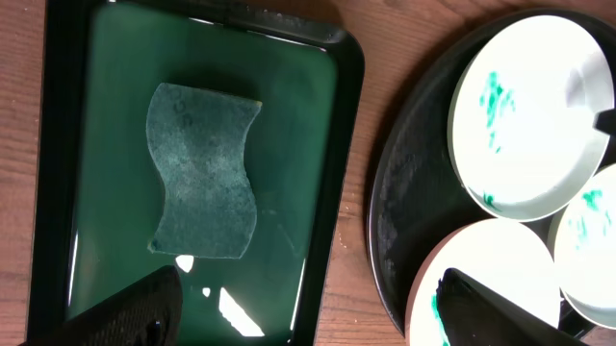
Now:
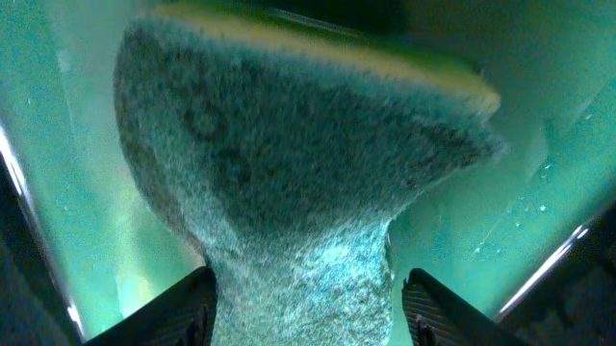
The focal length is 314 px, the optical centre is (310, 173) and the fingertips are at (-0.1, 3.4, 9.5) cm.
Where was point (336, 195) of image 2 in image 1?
[219, 129]
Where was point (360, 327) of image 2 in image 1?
[238, 211]
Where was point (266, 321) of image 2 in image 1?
[197, 197]
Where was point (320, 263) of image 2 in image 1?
[218, 166]
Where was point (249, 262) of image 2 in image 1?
[191, 161]
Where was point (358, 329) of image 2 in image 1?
[238, 212]
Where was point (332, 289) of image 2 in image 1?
[225, 187]
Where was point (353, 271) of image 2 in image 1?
[233, 177]
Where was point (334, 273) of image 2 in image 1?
[224, 175]
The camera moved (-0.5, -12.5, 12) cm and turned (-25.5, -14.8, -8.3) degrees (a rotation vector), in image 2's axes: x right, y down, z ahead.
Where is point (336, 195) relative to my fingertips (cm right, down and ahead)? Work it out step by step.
Match in image 1: (219, 129)
Lens distortion: small
With the camera's turn undone = (219, 129) rotated by (25.5, 14.8, 8.3) degrees = (314, -39)
Parallax in y = -39 - 195 = -234 px
Pixels from centre = -39 - 173 = -212 px
Depth = (focal length * move down - pixels from centre * move ahead) / parallax = (314 * (-12.5) - (-212) * 12) / (-234) = (-3925 - (-2544)) / (-234) = -1381 / (-234) = 5.9 cm
Right of the camera = (x - centre x) * depth / focal length = (336 - 310) * 5.9 / 314 = 0.5 cm
Down from the camera = (y - centre y) * depth / focal length = (195 - 173) * 5.9 / 314 = 0.4 cm
Offset = (right, down, depth) - fingertips = (0.5, 0.4, 5.9) - (-0.1, 3.4, 9.5) = (0.6, -3.0, -3.6) cm
Between the fingers? no
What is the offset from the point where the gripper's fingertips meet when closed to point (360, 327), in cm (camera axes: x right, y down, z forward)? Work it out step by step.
Match in image 1: (238, 211)
Lens distortion: small
With the camera's turn undone = (238, 211) rotated by (25.5, 14.8, 8.3) degrees = (326, 63)
Parallax in y = 63 - 327 = -264 px
Pixels from centre = 63 - 173 = -110 px
Depth = (focal length * move down - pixels from centre * move ahead) / parallax = (314 * (-12.5) - (-110) * 12) / (-264) = (-3925 - (-1320)) / (-264) = -2605 / (-264) = 9.9 cm
Right of the camera = (x - centre x) * depth / focal length = (360 - 310) * 9.9 / 314 = 1.6 cm
Down from the camera = (y - centre y) * depth / focal length = (327 - 173) * 9.9 / 314 = 4.9 cm
Offset = (right, down, depth) - fingertips = (1.6, 4.9, 9.9) - (-0.1, 3.4, 9.5) = (1.7, 1.5, 0.4) cm
Between the fingers? maybe
